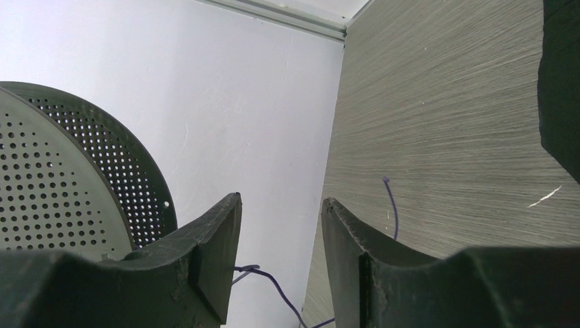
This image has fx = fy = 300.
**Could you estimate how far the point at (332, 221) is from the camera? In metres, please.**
0.115

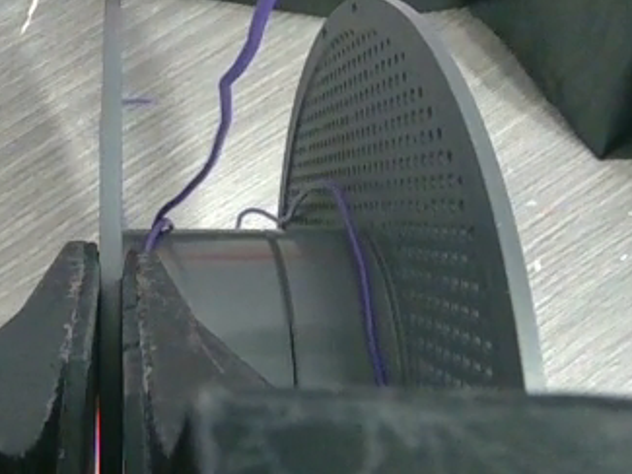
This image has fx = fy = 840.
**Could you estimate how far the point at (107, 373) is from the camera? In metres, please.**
0.110

